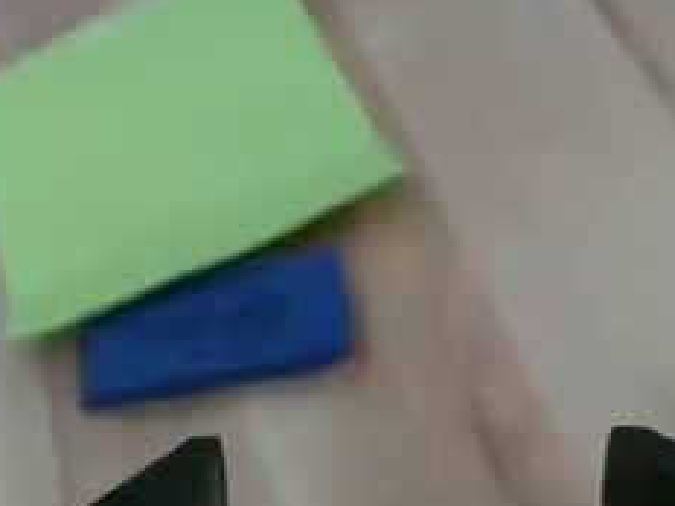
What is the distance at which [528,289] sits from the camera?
0.516ft

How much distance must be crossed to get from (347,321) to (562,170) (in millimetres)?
48

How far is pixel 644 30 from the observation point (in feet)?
0.593

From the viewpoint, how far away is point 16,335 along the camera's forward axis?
0.553 ft

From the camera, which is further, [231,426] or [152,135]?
[152,135]

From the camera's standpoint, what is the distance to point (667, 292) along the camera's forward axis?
0.497ft

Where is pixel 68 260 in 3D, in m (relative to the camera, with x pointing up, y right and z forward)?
(-0.002, -0.050, 0.174)

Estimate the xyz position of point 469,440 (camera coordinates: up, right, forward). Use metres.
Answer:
(-0.029, 0.021, 0.145)

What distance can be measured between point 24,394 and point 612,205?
0.109m

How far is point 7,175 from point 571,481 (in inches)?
4.90

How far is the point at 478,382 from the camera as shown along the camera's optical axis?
15.0cm

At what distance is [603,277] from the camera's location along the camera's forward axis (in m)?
0.155

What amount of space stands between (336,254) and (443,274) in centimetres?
1.9

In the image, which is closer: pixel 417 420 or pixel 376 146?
pixel 417 420

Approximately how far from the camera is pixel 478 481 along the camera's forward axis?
0.465ft

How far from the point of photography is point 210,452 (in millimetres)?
99

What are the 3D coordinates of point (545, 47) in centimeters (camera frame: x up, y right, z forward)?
(3.9, 4.0, 18.4)

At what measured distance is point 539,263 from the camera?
16.0cm

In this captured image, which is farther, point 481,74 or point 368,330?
point 481,74

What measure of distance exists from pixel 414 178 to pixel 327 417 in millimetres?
48

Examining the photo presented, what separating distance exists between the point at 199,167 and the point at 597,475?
9.1 cm
